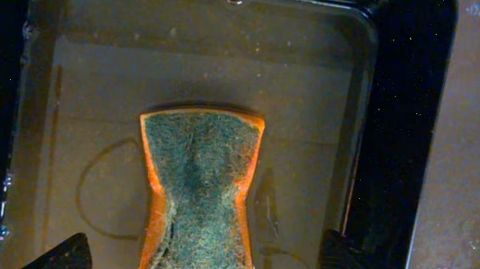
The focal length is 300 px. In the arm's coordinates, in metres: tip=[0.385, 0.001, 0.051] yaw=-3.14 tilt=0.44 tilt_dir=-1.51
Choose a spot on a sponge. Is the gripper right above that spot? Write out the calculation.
Sponge: pixel (202, 205)
Where the gripper would land: (207, 222)
Error right in the image ≈ -0.002 m
Error up in the image ≈ 0.007 m
Image right, in the arm's axes = (cos(yaw), sin(yaw)) = (cos(-3.14), sin(-3.14)) = (-1.000, -0.002)
Image up, in the arm's axes = (-sin(yaw), cos(yaw)) = (0.002, -1.000)
Move = error right × image right + error up × image up = -0.002 × (-1.000, -0.002) + 0.007 × (0.002, -1.000) = (0.002, -0.007) m
New position = tip + move = (0.385, 0.001) + (0.002, -0.007) = (0.387, -0.006) m
Distance to move = √(0.002² + (-0.007)²) = 0.007 m
Lined up (within 0.02 m)? 0.007 < 0.02, so yes
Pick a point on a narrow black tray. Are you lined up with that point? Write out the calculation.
Narrow black tray: pixel (96, 86)
Where the gripper would land: (207, 222)
Error right in the image ≈ -0.058 m
Error up in the image ≈ 0.061 m
Image right, in the arm's axes = (cos(yaw), sin(yaw)) = (cos(-3.14), sin(-3.14)) = (-1.000, -0.002)
Image up, in the arm's axes = (-sin(yaw), cos(yaw)) = (0.002, -1.000)
Move = error right × image right + error up × image up = -0.058 × (-1.000, -0.002) + 0.061 × (0.002, -1.000) = (0.058, -0.061) m
New position = tip + move = (0.385, 0.001) + (0.058, -0.061) = (0.443, -0.060) m
Distance to move = √(0.058² + (-0.061)²) = 0.084 m
Lined up (within 0.02 m)? 0.084 ≥ 0.02, so no
